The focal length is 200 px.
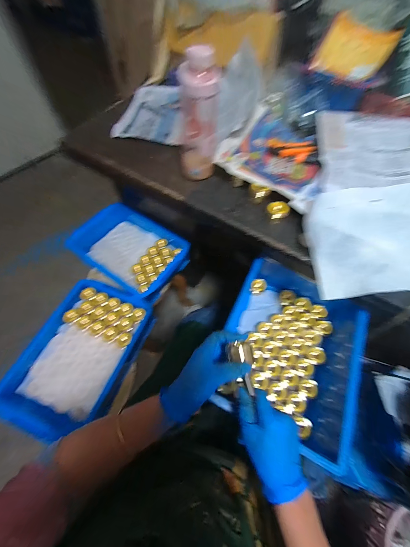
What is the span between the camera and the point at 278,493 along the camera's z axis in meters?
0.246

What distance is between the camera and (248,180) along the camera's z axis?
458 millimetres

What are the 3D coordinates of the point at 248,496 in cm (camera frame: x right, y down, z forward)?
(7.7, 38.8, 35.0)

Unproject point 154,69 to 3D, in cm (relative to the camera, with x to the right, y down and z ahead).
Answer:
(-16.9, -67.7, 66.7)

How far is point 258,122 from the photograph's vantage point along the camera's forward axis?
533 mm

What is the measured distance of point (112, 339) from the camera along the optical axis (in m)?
0.541

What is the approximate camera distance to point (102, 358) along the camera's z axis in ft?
1.745

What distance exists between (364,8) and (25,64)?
1644 mm

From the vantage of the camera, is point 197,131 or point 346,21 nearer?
point 197,131

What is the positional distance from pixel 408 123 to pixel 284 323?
1.936 feet

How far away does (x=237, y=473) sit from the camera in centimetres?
36.4

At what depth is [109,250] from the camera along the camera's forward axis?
735 millimetres

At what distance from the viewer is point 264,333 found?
0.510 meters

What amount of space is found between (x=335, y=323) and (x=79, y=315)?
0.689m

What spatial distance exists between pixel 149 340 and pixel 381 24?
4.444 ft

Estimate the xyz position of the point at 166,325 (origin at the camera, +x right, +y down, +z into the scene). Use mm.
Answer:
(-210, 280, 1080)

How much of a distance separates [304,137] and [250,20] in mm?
316

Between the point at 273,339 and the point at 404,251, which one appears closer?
the point at 404,251

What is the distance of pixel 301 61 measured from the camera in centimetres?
56.2

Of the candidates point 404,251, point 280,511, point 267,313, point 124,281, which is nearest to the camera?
point 280,511

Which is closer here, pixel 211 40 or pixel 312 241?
pixel 312 241

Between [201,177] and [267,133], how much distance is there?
9.83 inches

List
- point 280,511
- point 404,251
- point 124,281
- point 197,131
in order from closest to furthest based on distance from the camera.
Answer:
point 280,511 → point 404,251 → point 197,131 → point 124,281
